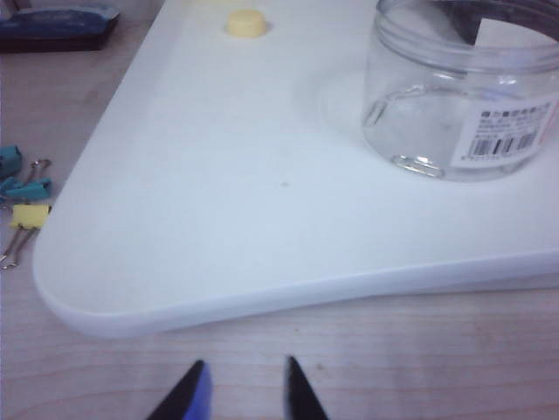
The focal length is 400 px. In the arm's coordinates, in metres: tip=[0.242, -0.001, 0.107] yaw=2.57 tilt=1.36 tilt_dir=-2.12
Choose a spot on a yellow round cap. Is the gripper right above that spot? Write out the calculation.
Yellow round cap: at (245, 22)
Where the gripper would land: below the picture
Offset right in the picture: about -0.032 m
Offset up in the picture: about 0.308 m
Picture right, in the arm's axes = (cos(yaw), sin(yaw)) = (cos(2.57), sin(2.57)) = (-0.841, 0.541)
Picture up, in the arm's axes = (-sin(yaw), cos(yaw)) = (-0.541, -0.841)
Move = offset right * picture right + offset up * picture up = -0.032 * (-0.841, 0.541) + 0.308 * (-0.541, -0.841) = (-0.140, -0.276) m
New position = tip + move = (0.242, -0.001) + (-0.140, -0.276) = (0.102, -0.277) m
Distance to move = sqrt((-0.140)^2 + (-0.276)^2) = 0.309 m
Lined up (within 0.02 m)? 0.309 >= 0.02, so no
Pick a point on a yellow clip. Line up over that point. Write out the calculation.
Yellow clip: at (30, 216)
Where the gripper would land: below the picture
Offset right in the picture: about -0.174 m
Offset up in the picture: about 0.154 m
Picture right, in the arm's axes = (cos(yaw), sin(yaw)) = (cos(2.57), sin(2.57)) = (-0.841, 0.541)
Picture up, in the arm's axes = (-sin(yaw), cos(yaw)) = (-0.541, -0.841)
Move = offset right * picture right + offset up * picture up = -0.174 * (-0.841, 0.541) + 0.154 * (-0.541, -0.841) = (0.063, -0.224) m
New position = tip + move = (0.242, -0.001) + (0.063, -0.224) = (0.305, -0.225) m
Distance to move = sqrt(0.063^2 + (-0.224)^2) = 0.233 m
Lined up already (within 0.02 m)? 0.233 >= 0.02, so no
